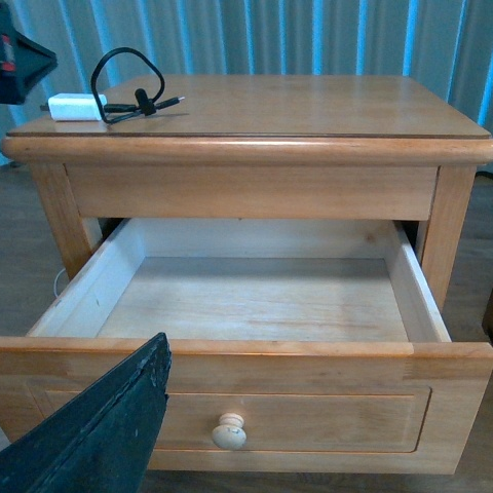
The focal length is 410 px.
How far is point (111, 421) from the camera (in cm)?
7.4
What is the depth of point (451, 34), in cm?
131.4
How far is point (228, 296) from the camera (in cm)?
48.8
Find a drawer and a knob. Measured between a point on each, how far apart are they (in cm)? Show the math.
Drawer: at (303, 326), depth ≈ 44.8 cm
Knob: at (228, 435), depth ≈ 28.9 cm
Offset in the image plane ≈ 7.5 cm
Depth offset = 44.8 − 28.9 = 15.9 cm
Total distance = √(offset in the image plane² + depth offset²) = √(7.5² + 15.9²) = 17.6 cm
